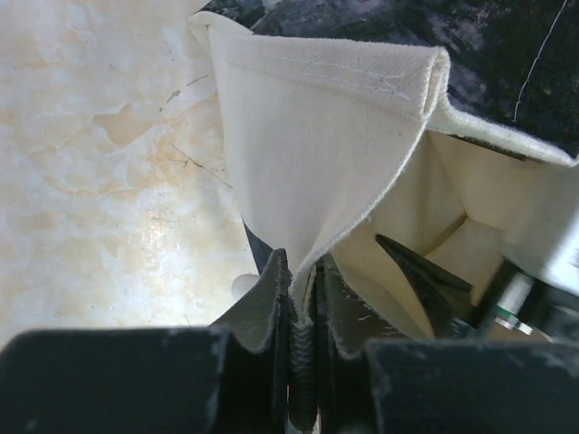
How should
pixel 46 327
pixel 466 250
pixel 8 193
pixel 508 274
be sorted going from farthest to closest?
pixel 466 250, pixel 46 327, pixel 8 193, pixel 508 274

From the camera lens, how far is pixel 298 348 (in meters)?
0.10

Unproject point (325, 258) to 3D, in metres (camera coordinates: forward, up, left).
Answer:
(0.139, -0.015, -0.013)

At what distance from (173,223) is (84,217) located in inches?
2.74

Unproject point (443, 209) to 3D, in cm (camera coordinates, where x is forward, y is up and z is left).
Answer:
(41.3, 0.8, -16.9)

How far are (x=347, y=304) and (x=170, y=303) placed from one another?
298 millimetres

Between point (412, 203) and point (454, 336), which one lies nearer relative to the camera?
point (454, 336)

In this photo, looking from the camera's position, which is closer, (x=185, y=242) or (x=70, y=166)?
(x=70, y=166)

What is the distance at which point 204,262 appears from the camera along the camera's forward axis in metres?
0.36

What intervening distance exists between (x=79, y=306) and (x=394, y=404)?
356 mm

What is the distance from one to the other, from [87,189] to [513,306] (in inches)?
11.97

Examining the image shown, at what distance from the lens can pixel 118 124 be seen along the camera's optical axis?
0.997 ft

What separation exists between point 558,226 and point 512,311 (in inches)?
2.72

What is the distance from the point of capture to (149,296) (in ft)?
1.15

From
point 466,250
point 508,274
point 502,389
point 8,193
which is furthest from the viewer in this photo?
point 466,250

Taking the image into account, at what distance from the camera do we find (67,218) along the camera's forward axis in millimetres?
309

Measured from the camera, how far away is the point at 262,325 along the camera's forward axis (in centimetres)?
8.3

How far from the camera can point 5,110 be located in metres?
0.28

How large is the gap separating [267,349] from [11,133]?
30.1cm

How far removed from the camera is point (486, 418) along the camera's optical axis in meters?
0.03

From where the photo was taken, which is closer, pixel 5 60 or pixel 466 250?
pixel 5 60

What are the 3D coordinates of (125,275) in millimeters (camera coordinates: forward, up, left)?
(338, -51, 143)

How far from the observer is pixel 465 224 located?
0.41 m
